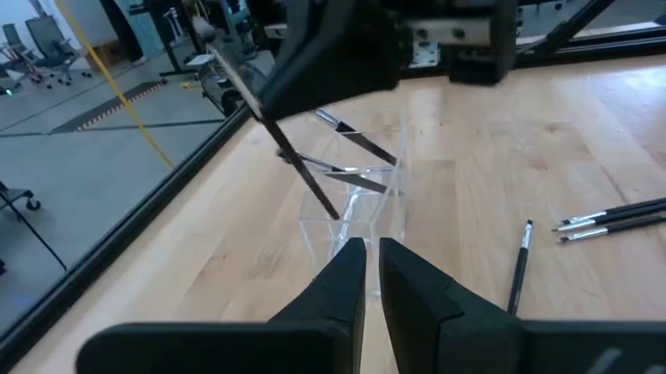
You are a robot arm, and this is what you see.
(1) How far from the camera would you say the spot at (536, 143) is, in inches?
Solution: 14.9 inches
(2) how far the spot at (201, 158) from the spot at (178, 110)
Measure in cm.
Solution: 318.0 centimetres
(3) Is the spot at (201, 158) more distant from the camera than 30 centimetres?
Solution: yes
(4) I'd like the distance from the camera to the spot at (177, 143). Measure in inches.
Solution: 103.7 inches
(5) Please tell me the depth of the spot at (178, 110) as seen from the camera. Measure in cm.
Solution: 327.8 centimetres
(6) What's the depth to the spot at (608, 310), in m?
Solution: 0.218 metres
